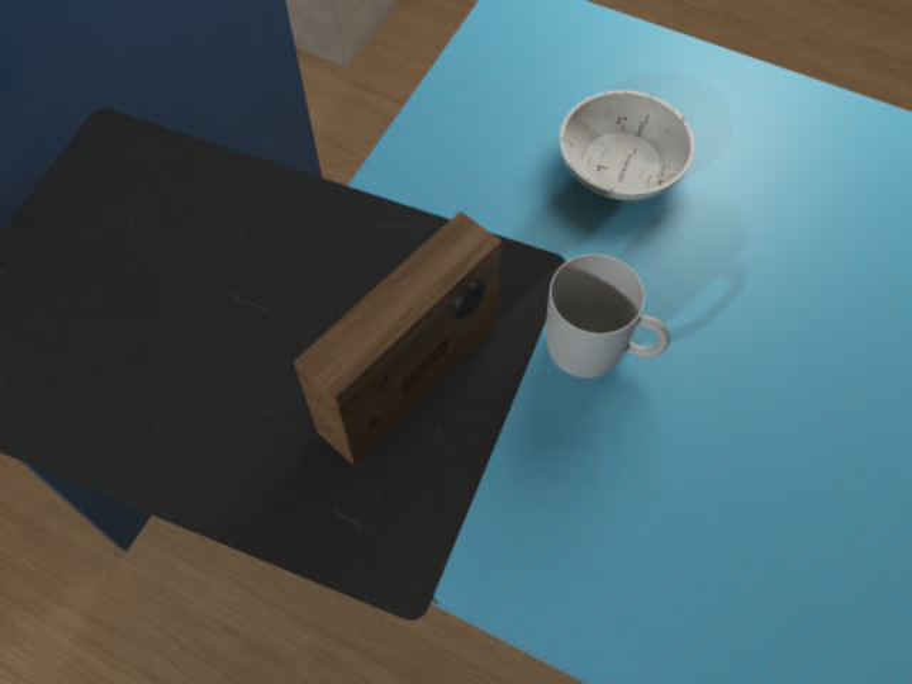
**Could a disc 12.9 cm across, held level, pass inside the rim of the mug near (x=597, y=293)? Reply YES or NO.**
NO

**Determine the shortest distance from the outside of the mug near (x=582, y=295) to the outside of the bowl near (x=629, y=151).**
11.1 cm

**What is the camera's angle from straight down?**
29°

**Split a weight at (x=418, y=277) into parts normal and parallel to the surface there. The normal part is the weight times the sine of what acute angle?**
90°

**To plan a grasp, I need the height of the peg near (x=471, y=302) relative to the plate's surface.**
0.6 cm

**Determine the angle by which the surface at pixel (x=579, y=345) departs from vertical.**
1°

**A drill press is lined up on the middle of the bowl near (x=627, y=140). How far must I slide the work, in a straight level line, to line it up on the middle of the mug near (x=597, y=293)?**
21.7 cm

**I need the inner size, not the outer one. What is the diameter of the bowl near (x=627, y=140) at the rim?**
12.7 cm

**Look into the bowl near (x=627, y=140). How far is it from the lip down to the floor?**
3.3 cm

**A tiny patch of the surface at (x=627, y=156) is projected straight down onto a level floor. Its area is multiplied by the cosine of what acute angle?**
0°

